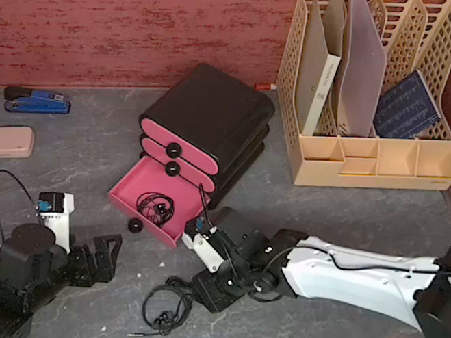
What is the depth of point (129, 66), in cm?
121.5
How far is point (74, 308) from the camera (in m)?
0.89
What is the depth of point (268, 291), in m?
0.65
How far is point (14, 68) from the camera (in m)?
1.23
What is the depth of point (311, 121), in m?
1.00
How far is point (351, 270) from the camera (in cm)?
54.6
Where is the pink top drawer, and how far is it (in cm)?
(194, 155), 90.1 cm
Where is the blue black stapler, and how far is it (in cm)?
(18, 98), 117.1 cm
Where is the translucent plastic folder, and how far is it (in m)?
(363, 77), 1.033 m
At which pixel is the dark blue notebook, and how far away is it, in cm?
(408, 107), 103.4 cm
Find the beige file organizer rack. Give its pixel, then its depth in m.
(367, 91), 1.041 m
